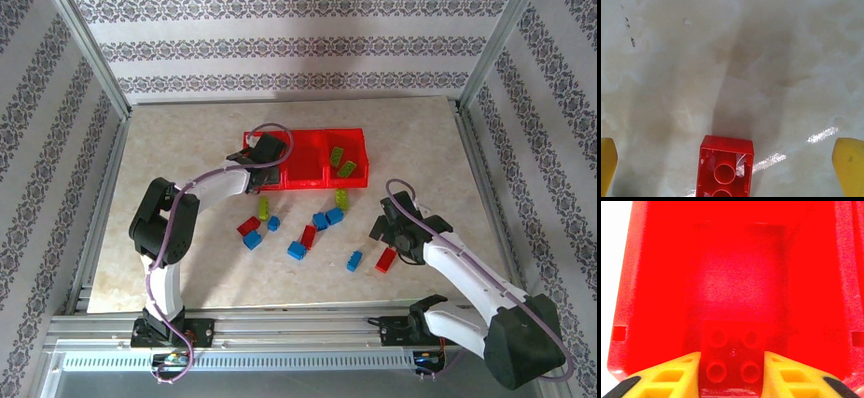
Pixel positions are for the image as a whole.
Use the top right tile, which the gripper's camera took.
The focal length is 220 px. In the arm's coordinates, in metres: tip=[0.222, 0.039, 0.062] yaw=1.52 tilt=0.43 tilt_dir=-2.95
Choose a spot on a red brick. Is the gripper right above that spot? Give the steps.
Red brick: at (724, 167)
Going straight down, the gripper lands at: (733, 115)
Gap right in the image ≈ -0.004 m
Gap up in the image ≈ -0.030 m
Image right, in the arm's axes = (cos(yaw), sin(yaw)) = (cos(1.52), sin(1.52)) = (0.051, 0.999)
Image up, in the arm's axes = (-sin(yaw), cos(yaw)) = (-0.999, 0.051)
Move = gap right · image right + gap up · image up = -0.004 · (0.051, 0.999) + (-0.030) · (-0.999, 0.051) = (0.030, -0.006) m
New position = tip + move = (0.222, 0.039) + (0.030, -0.006) = (0.252, 0.033) m
Length of the move = √(0.030² + (-0.006)²) = 0.031 m
Lined up (within 0.02 m)? 0.031 ≥ 0.02, so no
